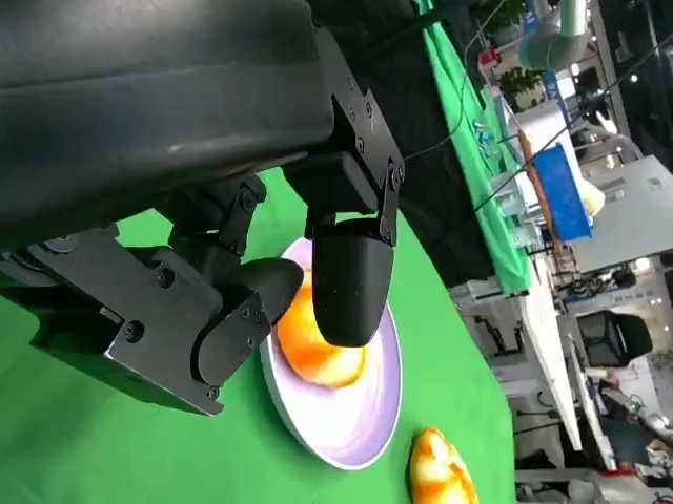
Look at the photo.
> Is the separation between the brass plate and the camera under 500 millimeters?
No brass plate in view
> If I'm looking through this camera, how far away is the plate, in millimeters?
380
